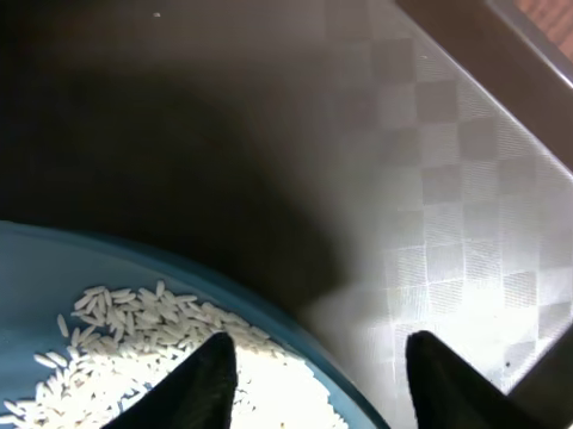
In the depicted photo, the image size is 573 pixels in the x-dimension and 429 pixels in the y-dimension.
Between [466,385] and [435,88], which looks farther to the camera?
[435,88]

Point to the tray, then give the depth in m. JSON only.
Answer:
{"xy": [475, 238], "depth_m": 0.118}

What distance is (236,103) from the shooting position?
113 mm

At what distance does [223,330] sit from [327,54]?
0.276 feet

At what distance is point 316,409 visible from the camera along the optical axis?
0.382 ft

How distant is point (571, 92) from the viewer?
10.9cm

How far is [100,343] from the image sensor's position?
0.381ft

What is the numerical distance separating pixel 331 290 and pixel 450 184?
0.162ft

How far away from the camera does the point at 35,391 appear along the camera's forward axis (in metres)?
0.120

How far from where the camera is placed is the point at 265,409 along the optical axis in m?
0.118

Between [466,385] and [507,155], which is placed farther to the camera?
[507,155]

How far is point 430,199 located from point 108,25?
10.4 centimetres

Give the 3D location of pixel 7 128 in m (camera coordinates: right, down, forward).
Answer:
(-0.078, -0.024, 0.116)

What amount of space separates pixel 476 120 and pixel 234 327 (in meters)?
0.094

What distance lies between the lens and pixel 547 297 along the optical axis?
12.0cm

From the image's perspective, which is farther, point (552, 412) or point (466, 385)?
point (552, 412)

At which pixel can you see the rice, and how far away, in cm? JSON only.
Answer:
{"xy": [115, 346], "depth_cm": 11.6}

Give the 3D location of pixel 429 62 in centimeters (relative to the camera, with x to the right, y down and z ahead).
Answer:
(4.1, -4.4, 10.9)

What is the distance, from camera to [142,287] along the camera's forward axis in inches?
4.38
